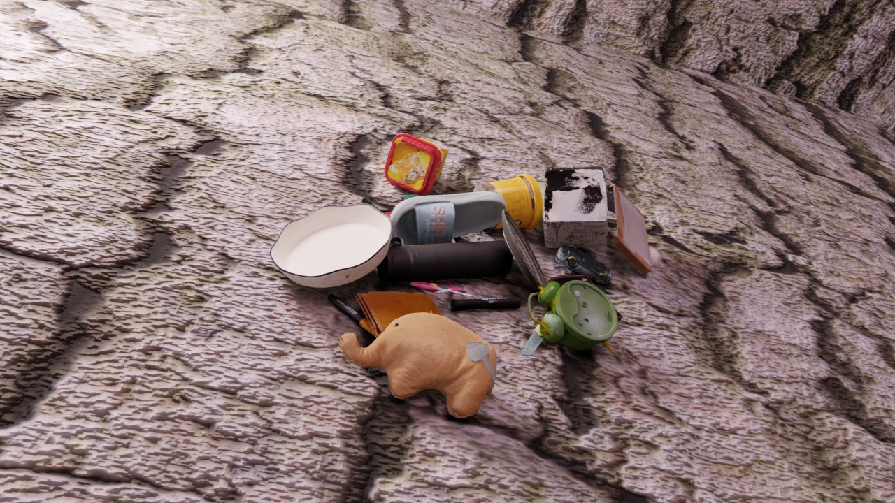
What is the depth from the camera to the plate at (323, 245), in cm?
107.1
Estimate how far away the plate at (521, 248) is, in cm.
118.2
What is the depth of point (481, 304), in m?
1.100
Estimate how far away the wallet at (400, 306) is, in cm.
101.8
